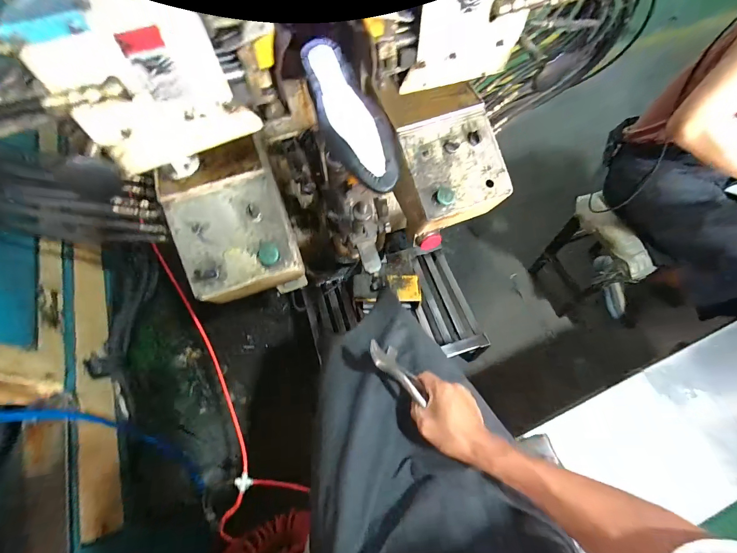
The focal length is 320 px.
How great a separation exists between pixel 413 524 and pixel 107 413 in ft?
2.393

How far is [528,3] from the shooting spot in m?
0.511

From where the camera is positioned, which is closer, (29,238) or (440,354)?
(440,354)

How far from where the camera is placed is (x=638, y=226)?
0.998 metres

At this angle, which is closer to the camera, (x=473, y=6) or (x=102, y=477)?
(x=473, y=6)

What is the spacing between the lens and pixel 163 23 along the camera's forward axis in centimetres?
39.8

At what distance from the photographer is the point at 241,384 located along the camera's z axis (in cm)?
137.8

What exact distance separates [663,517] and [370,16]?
2.278 feet

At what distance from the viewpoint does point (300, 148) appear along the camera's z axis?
931 mm

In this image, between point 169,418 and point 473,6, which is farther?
point 169,418

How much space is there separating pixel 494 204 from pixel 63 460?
40.74 inches

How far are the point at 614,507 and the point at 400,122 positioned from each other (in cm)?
85.5

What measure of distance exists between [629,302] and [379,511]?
47.41 inches

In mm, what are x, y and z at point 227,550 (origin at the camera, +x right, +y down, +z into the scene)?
(-360, 698, 825)

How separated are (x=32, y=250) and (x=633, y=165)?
167.4 centimetres

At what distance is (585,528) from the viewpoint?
0.336m

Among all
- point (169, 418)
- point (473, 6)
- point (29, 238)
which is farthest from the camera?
point (169, 418)

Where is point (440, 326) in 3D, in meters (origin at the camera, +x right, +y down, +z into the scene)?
(0.265, 0.183, 1.197)

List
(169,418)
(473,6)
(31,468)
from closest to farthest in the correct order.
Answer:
(473,6), (31,468), (169,418)

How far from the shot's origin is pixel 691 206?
2.759 feet

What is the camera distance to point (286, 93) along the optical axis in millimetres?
810

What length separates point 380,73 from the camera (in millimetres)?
564

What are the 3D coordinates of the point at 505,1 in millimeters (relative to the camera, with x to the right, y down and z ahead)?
(215, -432, 509)
